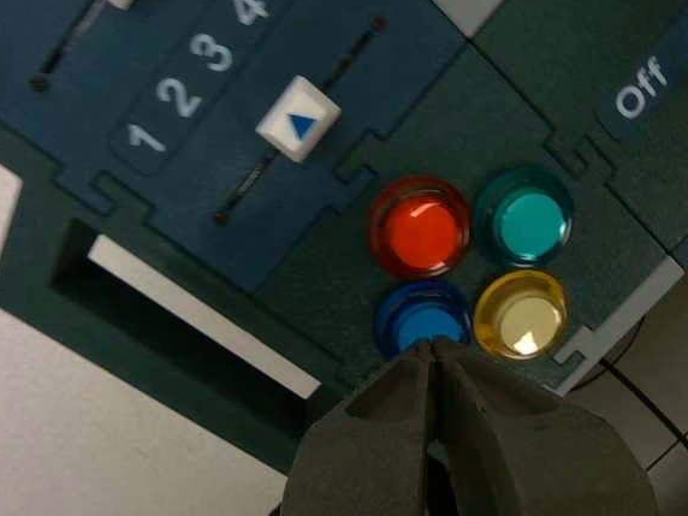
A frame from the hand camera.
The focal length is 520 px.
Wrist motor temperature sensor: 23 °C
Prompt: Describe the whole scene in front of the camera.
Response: A dark blue and green panel made of interlocking pieces carries round red, teal, blue and yellow buttons, along with a white slider knob marked with a blue triangle beside printed numbers. Dark gripper fingers reach in from the bottom of the view, and a pale surface shows at the lower left.

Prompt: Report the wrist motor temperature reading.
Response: The wrist motor temperature is 23 °C.

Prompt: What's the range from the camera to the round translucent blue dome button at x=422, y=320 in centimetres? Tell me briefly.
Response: About 16.0 cm.

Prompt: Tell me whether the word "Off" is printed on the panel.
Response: Yes, it is.

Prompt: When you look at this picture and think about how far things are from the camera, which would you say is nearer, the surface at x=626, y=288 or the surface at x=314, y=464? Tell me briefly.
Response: It looks like the surface at x=314, y=464 is nearer.

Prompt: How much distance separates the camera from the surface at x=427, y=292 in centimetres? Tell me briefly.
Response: The surface at x=427, y=292 sits about 16.3 cm away.

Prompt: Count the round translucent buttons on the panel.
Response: Four buttons.

